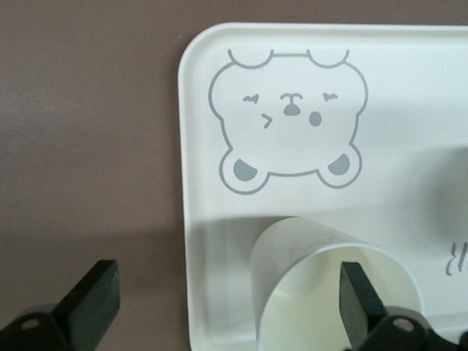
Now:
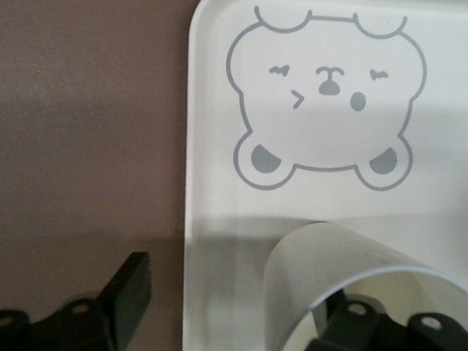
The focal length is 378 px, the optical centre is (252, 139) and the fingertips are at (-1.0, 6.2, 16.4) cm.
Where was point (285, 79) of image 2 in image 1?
[256, 105]
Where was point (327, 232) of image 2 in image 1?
[297, 224]
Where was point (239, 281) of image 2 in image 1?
[231, 269]
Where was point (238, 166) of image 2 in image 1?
[223, 177]
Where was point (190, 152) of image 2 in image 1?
[185, 169]
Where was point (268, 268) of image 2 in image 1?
[252, 256]
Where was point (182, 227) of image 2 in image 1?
[181, 229]
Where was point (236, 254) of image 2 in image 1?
[227, 247]
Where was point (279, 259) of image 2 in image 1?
[261, 248]
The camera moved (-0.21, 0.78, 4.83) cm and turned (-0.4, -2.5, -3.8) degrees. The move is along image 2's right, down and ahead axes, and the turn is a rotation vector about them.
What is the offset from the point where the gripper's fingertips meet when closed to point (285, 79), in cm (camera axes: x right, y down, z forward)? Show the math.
In image 1: (256, 105)
Lens distortion: small
With the camera's turn undone = (256, 105) rotated by (0.4, 2.5, 3.8) degrees = (275, 103)
Disparity in y = 103 − 79 = 24 px
Pixels from centre = 103 − 139 = -36 px
Depth = (focal length × move down − pixels from centre × move ahead) ÷ disparity = (378 × 0.78 − (-36) × 4.83) ÷ 24 = (294.84 − (-173.88)) ÷ 24 = 468.72 ÷ 24 = 19.5 cm
Right of the camera = (x − centre x) × depth ÷ focal length = (285 − 252) × 19.5 ÷ 378 = 1.7 cm
Down from the camera = (y − centre y) × depth ÷ focal length = (79 − 139) × 19.5 ÷ 378 = -3.1 cm
Offset = (right, down, depth) − fingertips = (1.7, -3.1, 19.5) − (-1.0, 6.2, 16.4) = (2.7, -9.3, 3.1) cm
Would closing now pinch that exact spot? no
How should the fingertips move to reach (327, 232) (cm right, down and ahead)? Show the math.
In image 1: (297, 224)
Lens distortion: small
With the camera's turn undone = (297, 224) rotated by (0.4, 2.5, 3.8) degrees = (308, 225)
Disparity in x = 308 − 327 = -19 px
Pixels from centre = 308 − 252 = 56 px
Depth = (focal length × move right − pixels from centre × move ahead) ÷ disparity = (378 × (-0.21) − 56 × 4.83) ÷ (-19) = (-79.38 − 270.48) ÷ (-19) = -349.86 ÷ (-19) = 18.4 cm
Right of the camera = (x − centre x) × depth ÷ focal length = (327 − 252) × 18.4 ÷ 378 = 3.7 cm
Down from the camera = (y − centre y) × depth ÷ focal length = (232 − 139) × 18.4 ÷ 378 = 4.5 cm
Offset = (right, down, depth) − fingertips = (3.7, 4.5, 18.4) − (-1.0, 6.2, 16.4) = (4.7, -1.7, 2.0) cm
Would closing now pinch that exact spot? no
